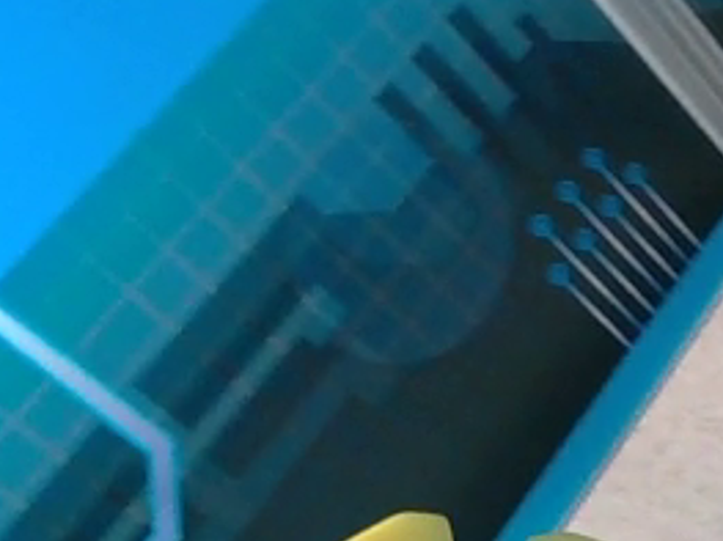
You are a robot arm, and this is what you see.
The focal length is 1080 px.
nearer of the spot at pixel (666, 267) and the spot at pixel (630, 468) = spot at pixel (630, 468)
the spot at pixel (20, 240) camera range (m) = 0.715
the spot at pixel (386, 377) observed depth (m) = 0.817
the spot at pixel (386, 377) / the spot at pixel (105, 61) distance (m) = 0.302
the spot at pixel (105, 61) compared to the spot at pixel (504, 152), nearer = spot at pixel (105, 61)
range the spot at pixel (666, 267) to the spot at pixel (504, 152) (m) = 0.187
range the spot at pixel (630, 468) to the spot at pixel (614, 424) (m) = 0.066
